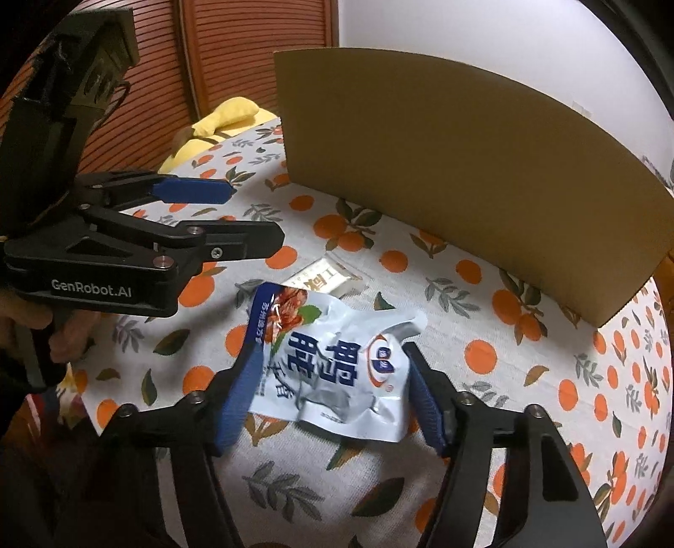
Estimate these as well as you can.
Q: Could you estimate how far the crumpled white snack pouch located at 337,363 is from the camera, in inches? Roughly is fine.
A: 4
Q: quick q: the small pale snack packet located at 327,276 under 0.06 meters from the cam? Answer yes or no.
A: No
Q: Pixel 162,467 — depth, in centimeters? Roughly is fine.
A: 8
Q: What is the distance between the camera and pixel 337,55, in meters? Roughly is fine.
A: 0.11
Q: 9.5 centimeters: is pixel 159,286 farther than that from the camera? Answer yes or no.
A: No
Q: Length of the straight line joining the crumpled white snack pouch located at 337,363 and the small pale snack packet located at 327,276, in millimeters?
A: 54
